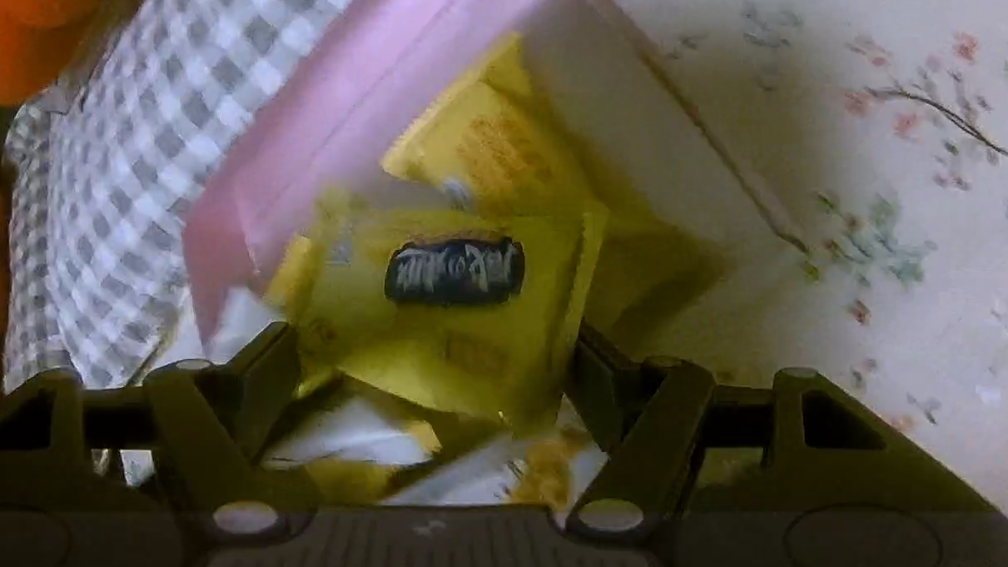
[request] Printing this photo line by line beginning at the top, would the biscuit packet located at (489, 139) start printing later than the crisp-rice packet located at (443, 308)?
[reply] no
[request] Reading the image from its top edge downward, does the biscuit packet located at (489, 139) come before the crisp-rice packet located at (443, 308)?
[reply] yes
